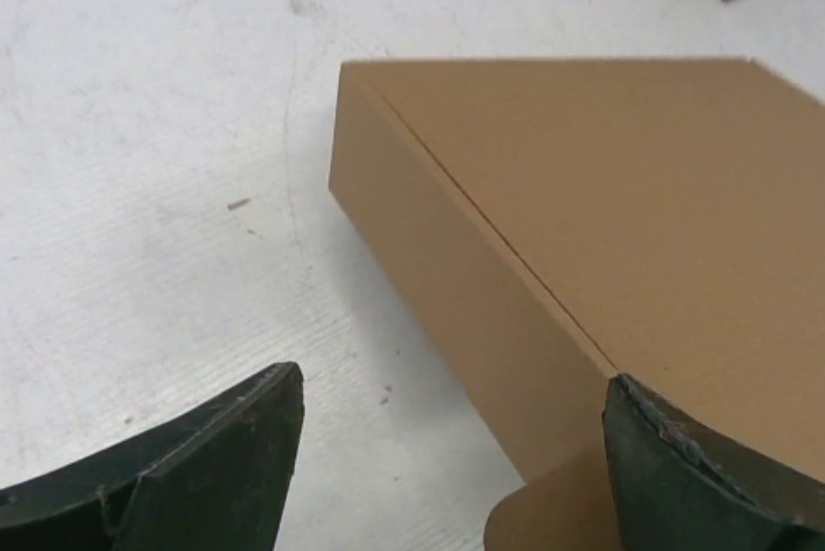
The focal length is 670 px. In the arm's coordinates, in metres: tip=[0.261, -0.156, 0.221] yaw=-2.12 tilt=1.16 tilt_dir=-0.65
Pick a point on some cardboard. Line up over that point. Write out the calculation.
Cardboard: pixel (681, 224)
Going straight down, the gripper lands at: (379, 442)
Gap right in the picture ≈ 0.091 m
Gap up in the picture ≈ 0.068 m
Picture right, in the arm's axes = (cos(yaw), sin(yaw)) = (cos(-2.12), sin(-2.12)) = (-0.522, -0.853)
Picture up, in the arm's axes = (-sin(yaw), cos(yaw)) = (0.853, -0.522)
Move = gap right × picture right + gap up × picture up = 0.091 × (-0.522, -0.853) + 0.068 × (0.853, -0.522) = (0.011, -0.113) m
New position = tip + move = (0.261, -0.156) + (0.011, -0.113) = (0.272, -0.269) m
Distance to move = √(0.011² + (-0.113)²) = 0.114 m
Lined up before moving (within 0.02 m)? 0.114 ≥ 0.02, so no
